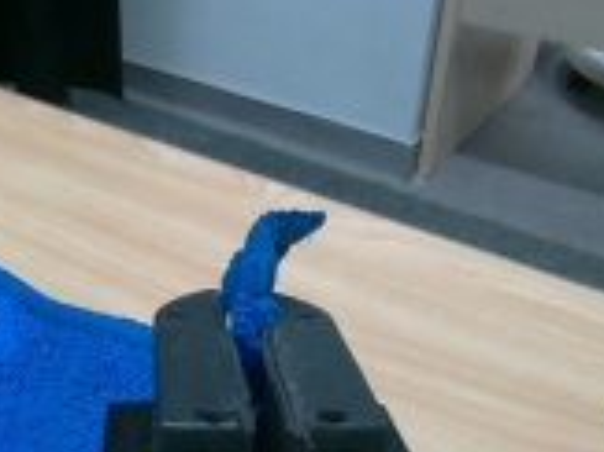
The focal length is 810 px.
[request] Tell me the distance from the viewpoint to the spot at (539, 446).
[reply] about 0.355 meters
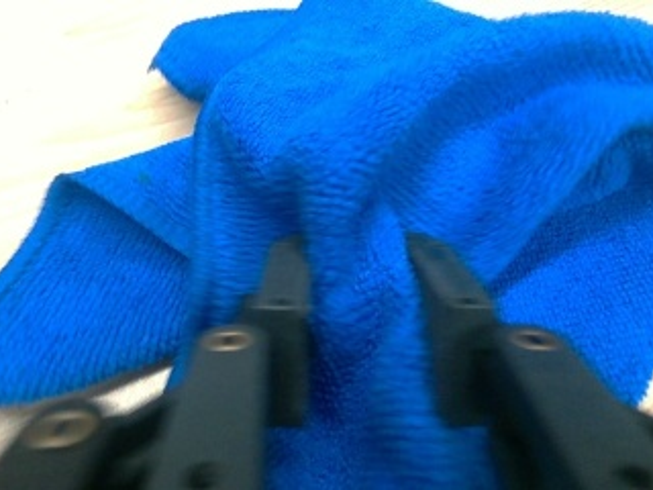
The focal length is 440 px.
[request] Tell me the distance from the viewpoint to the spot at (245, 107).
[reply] about 0.109 meters
